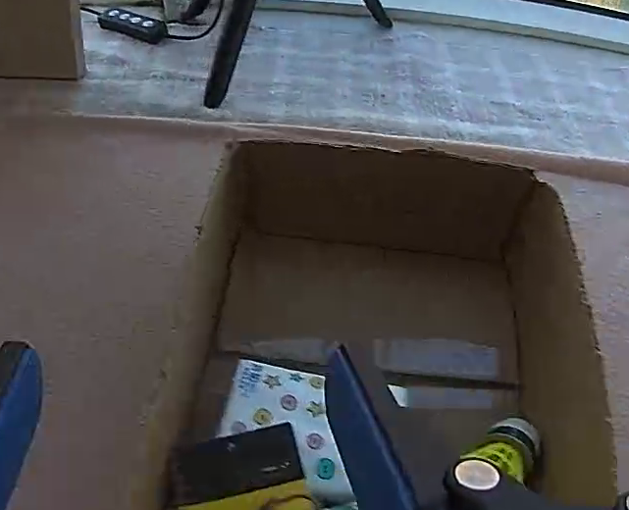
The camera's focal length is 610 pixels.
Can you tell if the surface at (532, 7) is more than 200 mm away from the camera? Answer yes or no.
Yes.
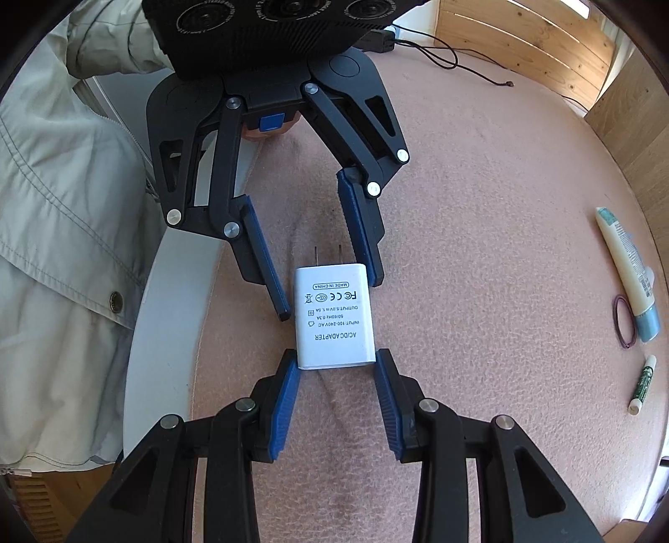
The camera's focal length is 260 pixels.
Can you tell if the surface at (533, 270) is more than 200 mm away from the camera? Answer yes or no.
No.
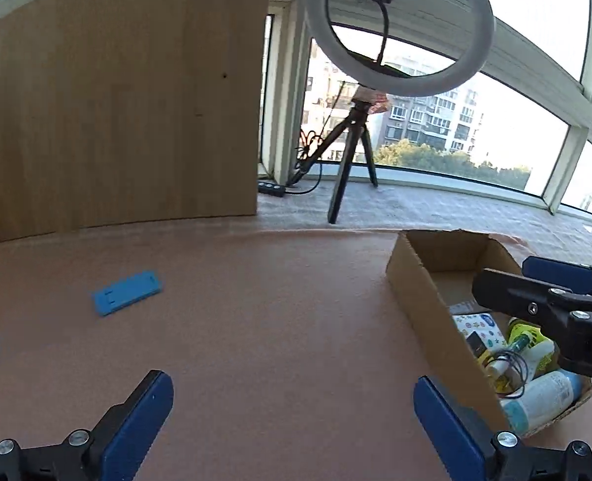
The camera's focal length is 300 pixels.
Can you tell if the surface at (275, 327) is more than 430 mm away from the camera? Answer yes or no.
No.
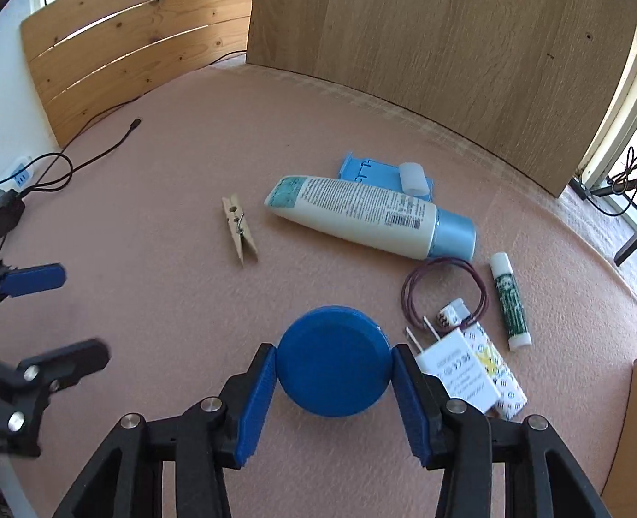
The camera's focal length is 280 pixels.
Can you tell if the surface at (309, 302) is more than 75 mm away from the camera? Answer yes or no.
Yes.
